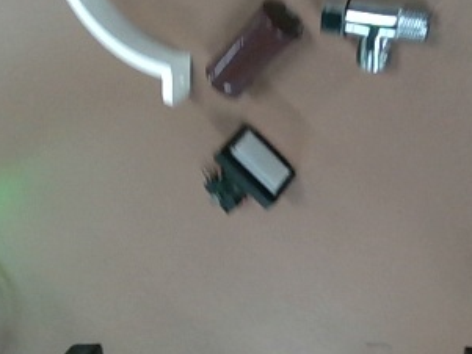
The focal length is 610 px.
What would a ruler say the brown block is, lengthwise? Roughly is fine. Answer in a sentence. Physically, the brown block is about 6 centimeters in length.
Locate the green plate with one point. The camera can't see the green plate from here.
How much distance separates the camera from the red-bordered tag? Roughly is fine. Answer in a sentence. No red-bordered tag in view, so I can't say.
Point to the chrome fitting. x=378, y=28
